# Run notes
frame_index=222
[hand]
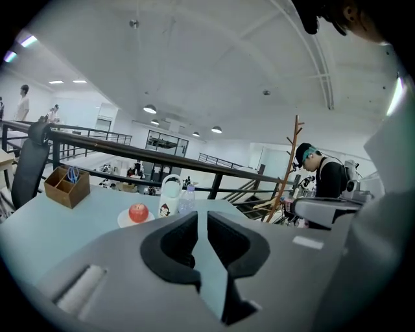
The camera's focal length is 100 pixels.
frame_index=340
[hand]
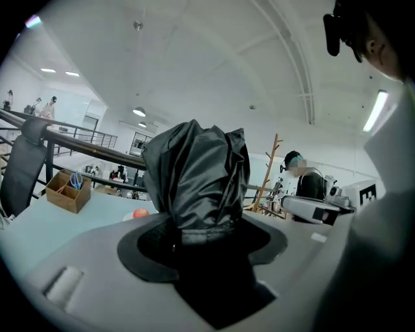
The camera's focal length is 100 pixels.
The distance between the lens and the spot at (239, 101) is 294 cm.
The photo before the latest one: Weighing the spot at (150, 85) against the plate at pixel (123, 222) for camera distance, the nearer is the plate at pixel (123, 222).
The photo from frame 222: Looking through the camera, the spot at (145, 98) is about 398 cm away.
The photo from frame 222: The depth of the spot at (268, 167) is 490 cm.
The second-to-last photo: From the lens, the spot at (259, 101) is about 289 cm away.
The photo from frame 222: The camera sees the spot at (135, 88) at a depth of 310 cm.
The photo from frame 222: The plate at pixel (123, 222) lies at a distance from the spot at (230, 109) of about 479 cm.
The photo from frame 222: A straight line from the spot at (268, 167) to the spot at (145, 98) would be 747 cm long.
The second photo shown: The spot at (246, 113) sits 339 cm from the camera.
